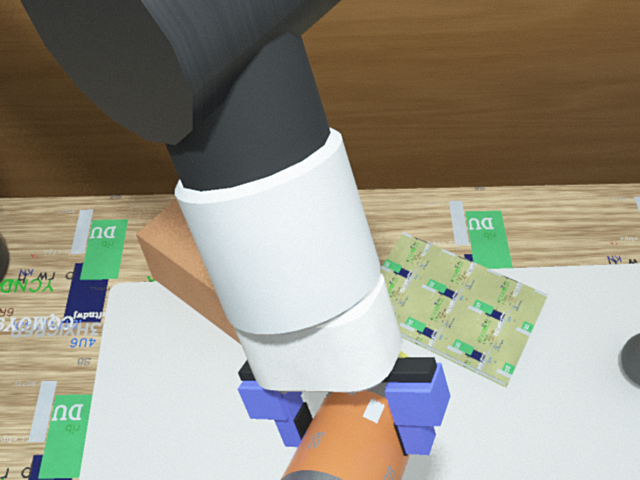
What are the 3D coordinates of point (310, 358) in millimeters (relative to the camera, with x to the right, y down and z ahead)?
(-4, 50, 302)

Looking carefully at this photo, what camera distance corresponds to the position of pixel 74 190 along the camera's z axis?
3.798 feet

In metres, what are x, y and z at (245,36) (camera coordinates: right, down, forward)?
(-0.024, -0.066, 0.234)

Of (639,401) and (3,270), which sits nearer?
(639,401)

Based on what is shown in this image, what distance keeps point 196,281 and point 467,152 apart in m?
0.548

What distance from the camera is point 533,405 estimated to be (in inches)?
28.06

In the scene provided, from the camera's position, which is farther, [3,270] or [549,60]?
[549,60]

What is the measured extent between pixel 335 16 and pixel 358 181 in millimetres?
321

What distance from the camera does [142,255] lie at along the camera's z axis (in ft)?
2.717

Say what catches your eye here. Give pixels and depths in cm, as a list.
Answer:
- bottle (350, 440): 32.0 cm

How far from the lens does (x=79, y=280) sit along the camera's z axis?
81.0 cm

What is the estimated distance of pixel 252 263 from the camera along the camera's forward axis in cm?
27.1

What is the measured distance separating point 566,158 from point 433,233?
0.388 m

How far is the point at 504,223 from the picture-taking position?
84.5 cm

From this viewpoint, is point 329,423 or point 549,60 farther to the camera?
point 549,60

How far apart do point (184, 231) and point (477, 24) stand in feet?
1.503

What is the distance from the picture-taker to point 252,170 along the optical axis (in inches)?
10.18

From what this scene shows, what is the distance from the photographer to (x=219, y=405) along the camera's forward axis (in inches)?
28.31
